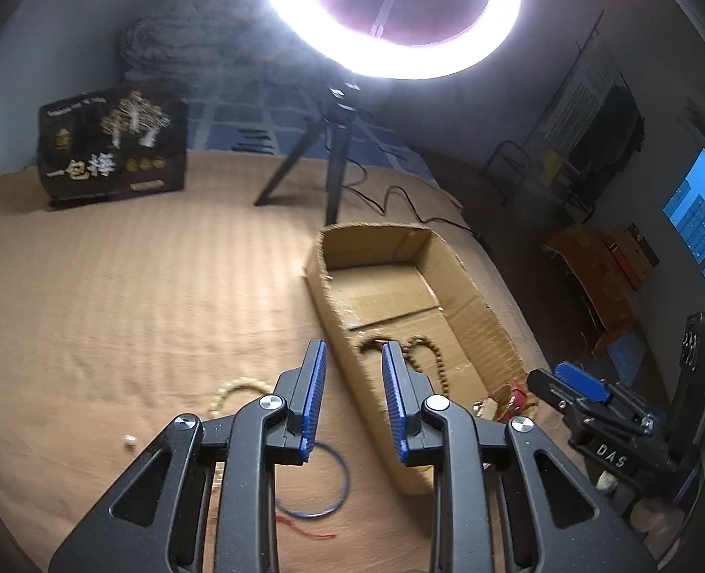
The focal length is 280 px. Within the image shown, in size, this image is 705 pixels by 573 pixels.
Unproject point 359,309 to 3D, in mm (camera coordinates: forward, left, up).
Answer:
(303, -7, -24)

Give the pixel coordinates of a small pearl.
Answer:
(130, 441)

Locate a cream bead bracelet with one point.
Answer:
(232, 388)

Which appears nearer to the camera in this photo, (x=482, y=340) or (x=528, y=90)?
(x=482, y=340)

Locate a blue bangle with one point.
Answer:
[333,484]

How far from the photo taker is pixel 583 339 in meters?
1.058

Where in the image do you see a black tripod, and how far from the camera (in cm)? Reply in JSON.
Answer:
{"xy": [333, 170], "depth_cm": 31.1}

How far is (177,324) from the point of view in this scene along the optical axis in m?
0.227

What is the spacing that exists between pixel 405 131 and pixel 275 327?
1.712 m

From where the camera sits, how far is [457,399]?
272mm

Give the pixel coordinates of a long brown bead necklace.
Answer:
(439, 359)

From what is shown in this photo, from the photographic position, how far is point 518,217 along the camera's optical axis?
5.214 ft

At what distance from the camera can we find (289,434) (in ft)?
0.231

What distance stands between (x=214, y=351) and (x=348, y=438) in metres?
0.142

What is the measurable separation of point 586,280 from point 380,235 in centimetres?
150.3

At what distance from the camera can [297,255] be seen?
1.090 ft

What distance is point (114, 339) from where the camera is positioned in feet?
0.621

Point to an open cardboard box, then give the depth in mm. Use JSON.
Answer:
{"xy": [471, 290], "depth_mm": 313}

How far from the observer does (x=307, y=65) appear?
0.767 m

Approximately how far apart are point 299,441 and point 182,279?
0.828ft

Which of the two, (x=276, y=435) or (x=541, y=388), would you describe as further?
(x=541, y=388)

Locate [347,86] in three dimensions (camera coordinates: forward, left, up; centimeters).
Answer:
(25.1, 0.5, 21.5)

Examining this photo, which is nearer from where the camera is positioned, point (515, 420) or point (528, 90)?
point (515, 420)
